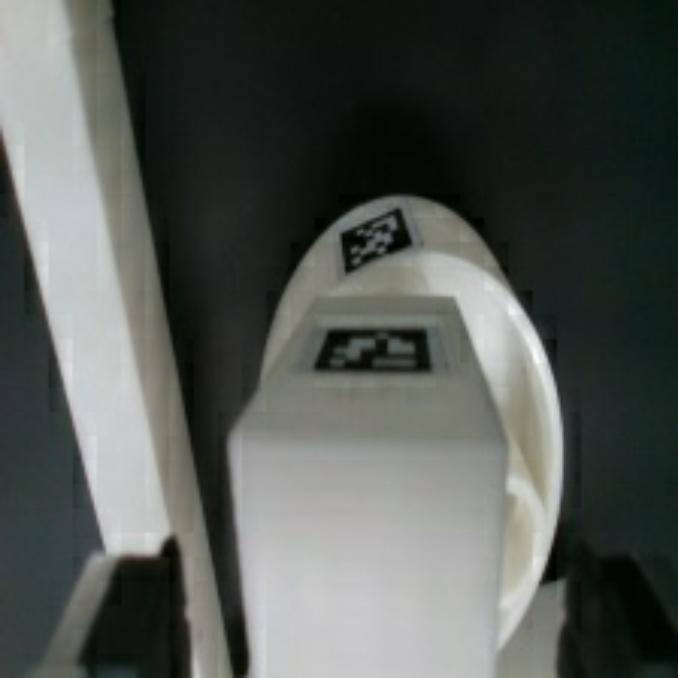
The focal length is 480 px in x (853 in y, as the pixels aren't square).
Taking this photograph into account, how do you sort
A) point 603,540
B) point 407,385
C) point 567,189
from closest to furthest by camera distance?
1. point 407,385
2. point 567,189
3. point 603,540

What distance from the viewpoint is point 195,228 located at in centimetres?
15.5

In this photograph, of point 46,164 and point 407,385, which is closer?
point 407,385

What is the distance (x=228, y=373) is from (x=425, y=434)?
119mm

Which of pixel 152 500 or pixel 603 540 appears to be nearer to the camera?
pixel 152 500

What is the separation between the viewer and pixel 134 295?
137 millimetres

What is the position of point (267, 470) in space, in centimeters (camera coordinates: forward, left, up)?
(6.1, 1.0, -1.0)

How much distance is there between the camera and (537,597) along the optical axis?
0.199m

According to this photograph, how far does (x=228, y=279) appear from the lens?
0.161m

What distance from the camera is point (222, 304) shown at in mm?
162

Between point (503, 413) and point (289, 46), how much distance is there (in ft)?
0.337

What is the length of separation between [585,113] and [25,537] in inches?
8.48

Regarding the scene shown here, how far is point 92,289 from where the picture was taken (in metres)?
0.126

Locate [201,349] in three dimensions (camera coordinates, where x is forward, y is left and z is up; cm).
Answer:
(16.6, 4.9, -0.3)

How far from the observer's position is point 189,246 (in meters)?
0.157

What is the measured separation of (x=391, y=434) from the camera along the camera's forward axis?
6.1cm

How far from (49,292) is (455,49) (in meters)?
0.122

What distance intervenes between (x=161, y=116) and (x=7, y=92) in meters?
0.042

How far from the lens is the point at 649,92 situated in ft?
0.519

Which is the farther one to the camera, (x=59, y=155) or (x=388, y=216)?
(x=388, y=216)

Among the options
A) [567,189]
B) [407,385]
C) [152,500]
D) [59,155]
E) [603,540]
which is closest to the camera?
[407,385]

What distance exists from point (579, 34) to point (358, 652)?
13.6cm

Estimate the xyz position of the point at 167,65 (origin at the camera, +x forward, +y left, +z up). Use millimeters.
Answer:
(143, 52, 45)
